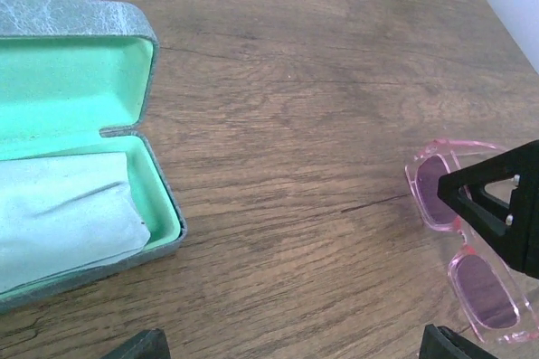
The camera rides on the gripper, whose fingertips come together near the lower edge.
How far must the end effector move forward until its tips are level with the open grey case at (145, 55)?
About 3.5 inches, forward only.
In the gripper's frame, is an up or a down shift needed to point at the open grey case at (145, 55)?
You'd move up.
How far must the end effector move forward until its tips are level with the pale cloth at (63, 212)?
About 3.0 inches, forward only.
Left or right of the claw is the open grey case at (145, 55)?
Confirmed: left.
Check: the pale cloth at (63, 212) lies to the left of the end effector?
Yes.
